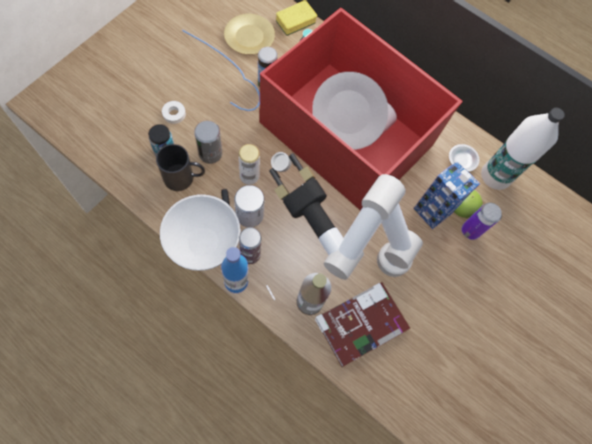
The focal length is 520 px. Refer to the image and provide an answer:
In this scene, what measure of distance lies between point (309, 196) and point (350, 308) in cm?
29.6

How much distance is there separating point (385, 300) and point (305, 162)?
435mm

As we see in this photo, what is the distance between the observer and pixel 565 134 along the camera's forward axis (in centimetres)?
152.6

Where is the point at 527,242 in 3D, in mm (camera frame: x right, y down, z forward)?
(616, 55, 1395)

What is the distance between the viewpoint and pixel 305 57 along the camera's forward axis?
54.56 inches

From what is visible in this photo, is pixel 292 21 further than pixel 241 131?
Yes

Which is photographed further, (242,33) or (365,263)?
(242,33)

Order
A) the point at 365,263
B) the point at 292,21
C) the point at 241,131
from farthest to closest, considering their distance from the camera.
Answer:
the point at 292,21, the point at 241,131, the point at 365,263

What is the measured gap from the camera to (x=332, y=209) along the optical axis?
1387 millimetres

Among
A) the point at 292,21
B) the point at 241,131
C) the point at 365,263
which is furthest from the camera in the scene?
the point at 292,21

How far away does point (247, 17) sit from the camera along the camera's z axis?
1.585 metres

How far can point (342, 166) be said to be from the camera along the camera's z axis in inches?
50.69

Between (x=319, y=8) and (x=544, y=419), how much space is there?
143.6 centimetres

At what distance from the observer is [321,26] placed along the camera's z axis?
1329mm

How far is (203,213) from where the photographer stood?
1328 millimetres

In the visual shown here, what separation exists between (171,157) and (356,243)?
1.808 ft

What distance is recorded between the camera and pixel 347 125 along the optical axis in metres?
1.376

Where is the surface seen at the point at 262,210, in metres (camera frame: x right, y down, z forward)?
(-0.085, -0.027, 1.285)

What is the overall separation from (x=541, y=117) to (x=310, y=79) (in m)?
0.636

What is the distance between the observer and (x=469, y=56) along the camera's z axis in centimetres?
154.1

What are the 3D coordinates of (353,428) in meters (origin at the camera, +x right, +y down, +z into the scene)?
(0.215, 0.773, 1.939)

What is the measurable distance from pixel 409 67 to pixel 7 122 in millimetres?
1861
